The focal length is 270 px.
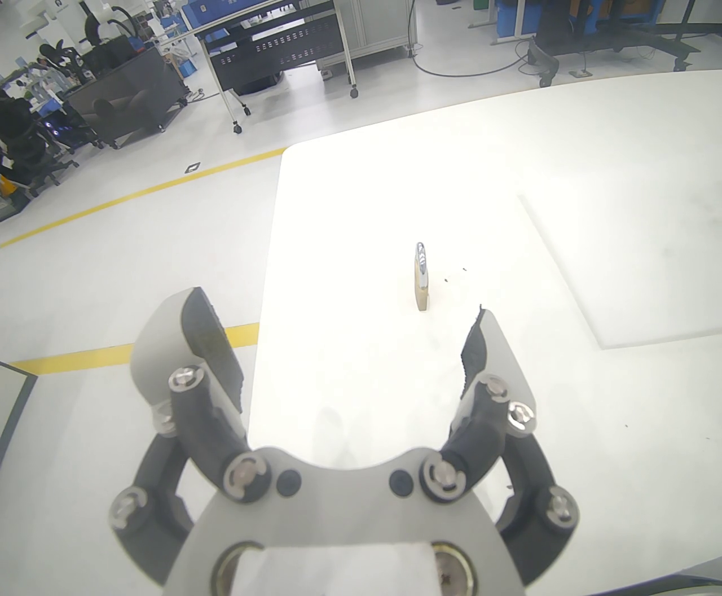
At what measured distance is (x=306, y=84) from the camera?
2.797 meters

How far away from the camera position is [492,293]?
256mm

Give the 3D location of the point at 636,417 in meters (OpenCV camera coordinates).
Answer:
(0.210, 0.088, 0.181)

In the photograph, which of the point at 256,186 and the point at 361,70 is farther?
the point at 361,70

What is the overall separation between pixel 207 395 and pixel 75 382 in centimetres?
189.3

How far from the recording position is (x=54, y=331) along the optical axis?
5.082 ft

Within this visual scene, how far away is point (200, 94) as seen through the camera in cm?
355.2

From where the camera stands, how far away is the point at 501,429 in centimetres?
7.5

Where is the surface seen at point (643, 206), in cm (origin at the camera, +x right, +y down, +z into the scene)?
(31.6, -9.8, 26.6)

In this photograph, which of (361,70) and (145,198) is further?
(361,70)

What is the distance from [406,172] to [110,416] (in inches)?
61.79

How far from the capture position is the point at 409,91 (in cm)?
217.5

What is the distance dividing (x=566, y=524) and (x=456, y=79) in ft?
9.516

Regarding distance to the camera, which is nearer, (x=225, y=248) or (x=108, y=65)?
(x=225, y=248)

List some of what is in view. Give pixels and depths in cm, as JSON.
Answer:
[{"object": "lock", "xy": [422, 275], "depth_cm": 22.8}]

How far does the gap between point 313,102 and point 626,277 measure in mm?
2938

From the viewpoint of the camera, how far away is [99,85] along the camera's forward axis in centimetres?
261.1

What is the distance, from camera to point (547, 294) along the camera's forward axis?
0.243 meters
